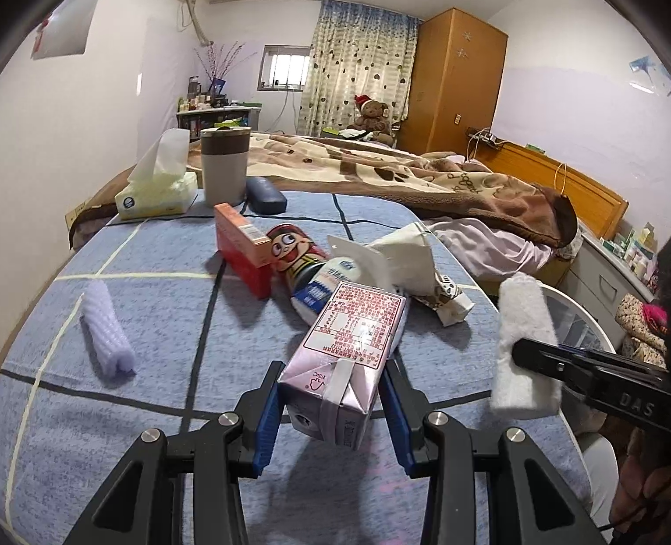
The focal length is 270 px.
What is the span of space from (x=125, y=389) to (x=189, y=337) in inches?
2.87

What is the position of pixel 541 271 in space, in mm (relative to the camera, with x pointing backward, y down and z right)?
(-789, -24, 767)

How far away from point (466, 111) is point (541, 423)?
7.768 ft

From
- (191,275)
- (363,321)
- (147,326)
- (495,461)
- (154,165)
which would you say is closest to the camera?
(495,461)

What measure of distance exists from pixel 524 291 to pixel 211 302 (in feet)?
0.873

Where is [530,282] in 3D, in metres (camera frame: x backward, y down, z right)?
(-0.162, 0.004, 0.144)

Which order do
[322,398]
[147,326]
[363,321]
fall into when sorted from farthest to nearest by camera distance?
[147,326] → [363,321] → [322,398]

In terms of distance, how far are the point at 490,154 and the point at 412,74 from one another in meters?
1.239

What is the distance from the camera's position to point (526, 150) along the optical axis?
1369mm

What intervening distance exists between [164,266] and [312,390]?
10.47 inches

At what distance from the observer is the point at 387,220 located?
0.468 m

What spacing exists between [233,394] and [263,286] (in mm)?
108

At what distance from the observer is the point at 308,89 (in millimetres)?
2226

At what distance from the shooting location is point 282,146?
3.832 feet

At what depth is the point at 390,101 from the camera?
7.637ft

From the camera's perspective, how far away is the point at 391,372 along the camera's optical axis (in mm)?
103

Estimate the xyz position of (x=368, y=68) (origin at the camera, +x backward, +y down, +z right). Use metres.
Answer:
(-2.153, -2.094, 0.335)

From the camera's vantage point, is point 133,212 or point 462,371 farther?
point 133,212

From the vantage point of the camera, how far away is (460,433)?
0.065 meters

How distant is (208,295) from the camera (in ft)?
0.796

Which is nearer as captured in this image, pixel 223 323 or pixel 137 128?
pixel 223 323

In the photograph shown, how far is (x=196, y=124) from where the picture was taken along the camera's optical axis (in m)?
2.014

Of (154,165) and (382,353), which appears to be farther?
(154,165)
